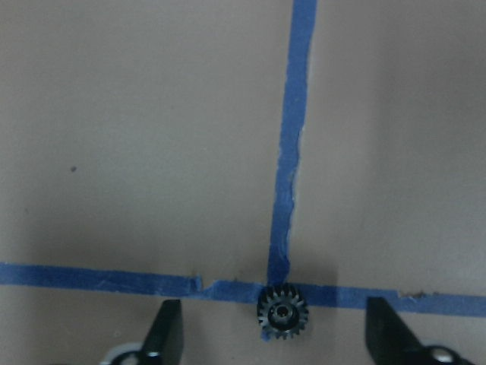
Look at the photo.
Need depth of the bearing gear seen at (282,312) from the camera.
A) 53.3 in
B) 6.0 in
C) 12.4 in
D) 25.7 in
B
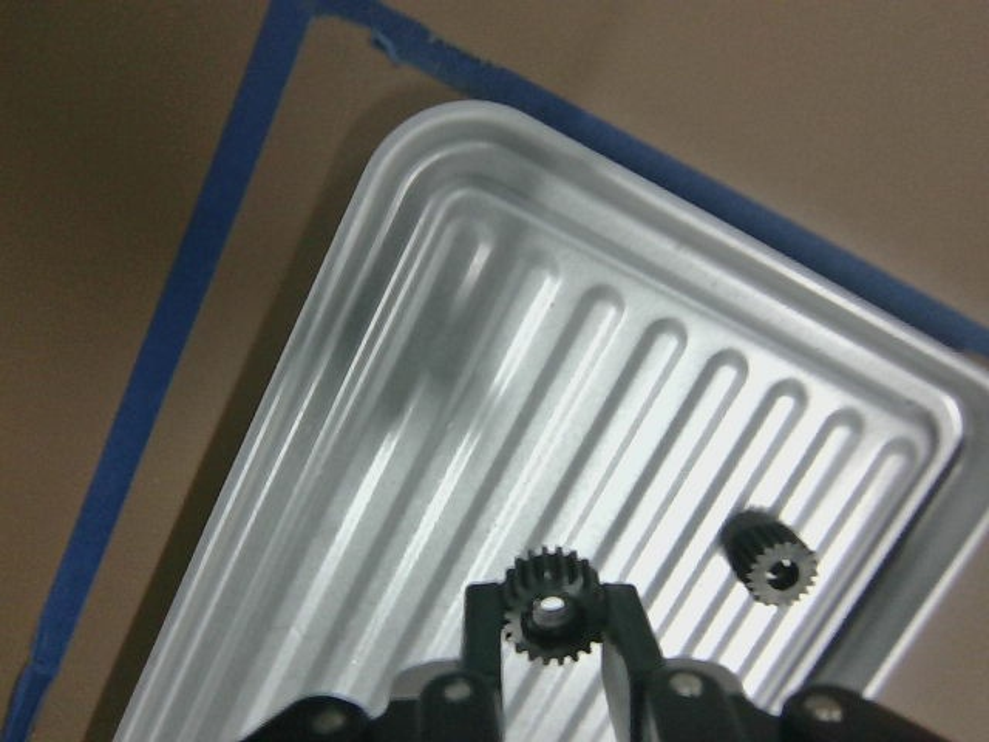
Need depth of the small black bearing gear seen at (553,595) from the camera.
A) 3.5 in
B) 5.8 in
B
